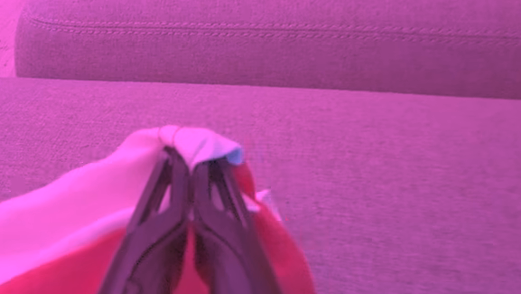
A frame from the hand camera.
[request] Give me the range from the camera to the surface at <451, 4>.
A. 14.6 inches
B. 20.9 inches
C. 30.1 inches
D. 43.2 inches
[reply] A.
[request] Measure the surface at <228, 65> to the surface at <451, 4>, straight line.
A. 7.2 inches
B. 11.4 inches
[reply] A.
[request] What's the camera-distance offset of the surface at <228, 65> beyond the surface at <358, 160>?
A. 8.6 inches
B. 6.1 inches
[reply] B.
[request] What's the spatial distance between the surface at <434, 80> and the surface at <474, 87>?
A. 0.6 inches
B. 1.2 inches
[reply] B.
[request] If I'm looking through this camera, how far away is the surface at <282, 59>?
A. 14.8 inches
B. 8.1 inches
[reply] A.
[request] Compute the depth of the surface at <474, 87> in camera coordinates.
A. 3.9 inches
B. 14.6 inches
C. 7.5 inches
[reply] B.
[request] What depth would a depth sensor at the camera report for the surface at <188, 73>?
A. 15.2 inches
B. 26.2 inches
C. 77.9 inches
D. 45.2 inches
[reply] A.
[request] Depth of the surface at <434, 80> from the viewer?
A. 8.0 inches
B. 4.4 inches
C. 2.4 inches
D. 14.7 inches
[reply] D.
